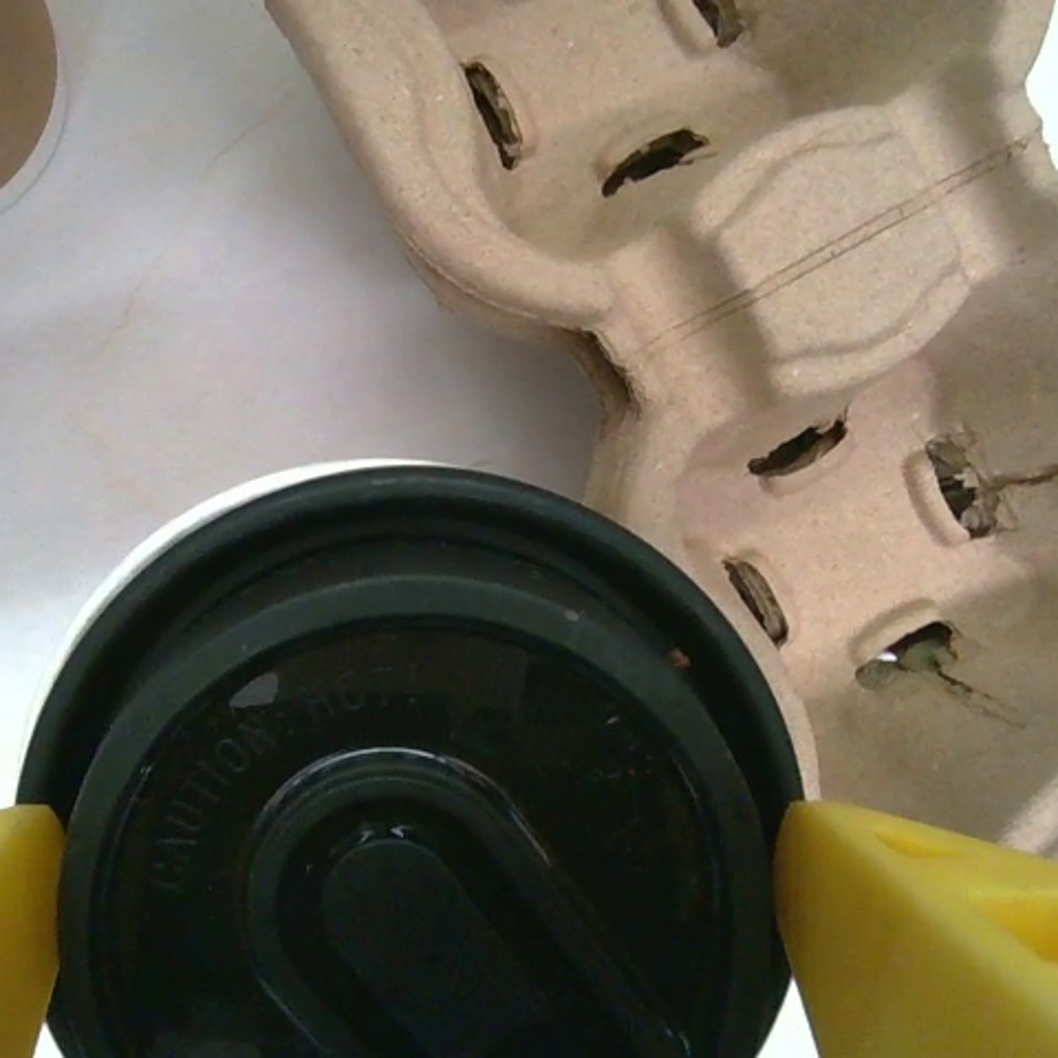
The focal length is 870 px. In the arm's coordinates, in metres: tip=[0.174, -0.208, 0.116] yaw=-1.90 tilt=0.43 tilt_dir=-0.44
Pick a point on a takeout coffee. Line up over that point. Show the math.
Takeout coffee: at (406, 772)
Where the gripper would land: (421, 850)
Gap right in the picture ≈ -0.002 m
Gap up in the picture ≈ 0.012 m
Picture right, in the arm's axes = (cos(yaw), sin(yaw)) = (cos(-1.90), sin(-1.90)) = (-0.323, -0.946)
Picture up, in the arm's axes = (-sin(yaw), cos(yaw)) = (0.946, -0.323)
Move = gap right * picture right + gap up * picture up = -0.002 * (-0.323, -0.946) + 0.012 * (0.946, -0.323) = (0.012, -0.002) m
New position = tip + move = (0.174, -0.208) + (0.012, -0.002) = (0.186, -0.210) m
Distance to move = sqrt(0.012^2 + (-0.002)^2) = 0.012 m
Lined up before moving (within 0.02 m)? 0.012 < 0.02, so yes
